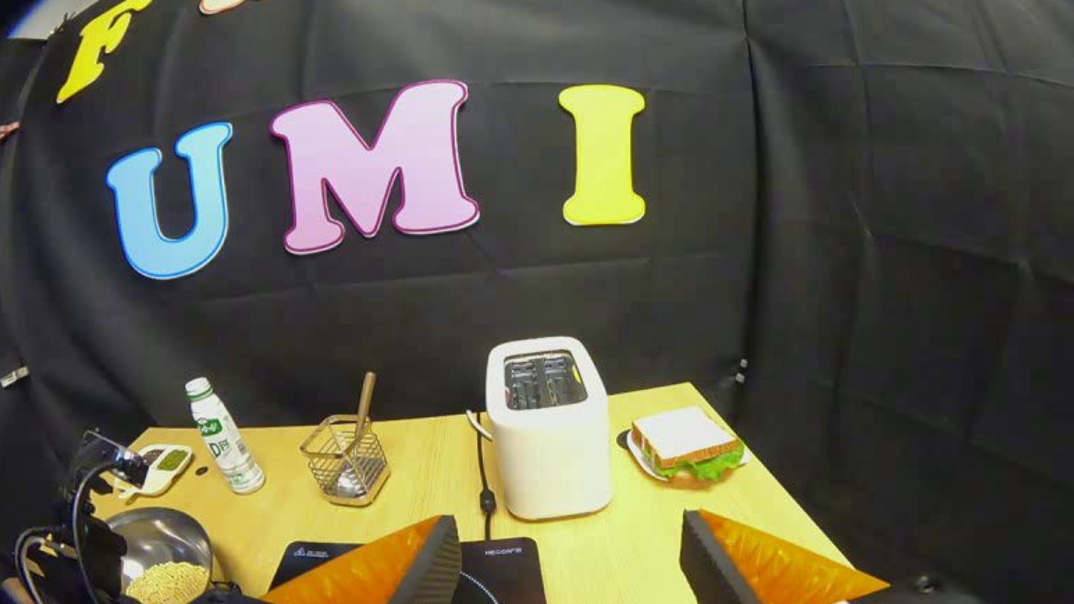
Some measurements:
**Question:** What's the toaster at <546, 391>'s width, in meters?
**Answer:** Roughly 0.118 m.

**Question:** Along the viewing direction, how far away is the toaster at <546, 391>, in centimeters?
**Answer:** Somewhere near 49.3 cm.

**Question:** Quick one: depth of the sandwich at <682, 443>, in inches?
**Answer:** It's 20.3 in away.

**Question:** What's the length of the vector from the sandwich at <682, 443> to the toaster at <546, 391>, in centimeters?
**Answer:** It comes to 18.4 cm.

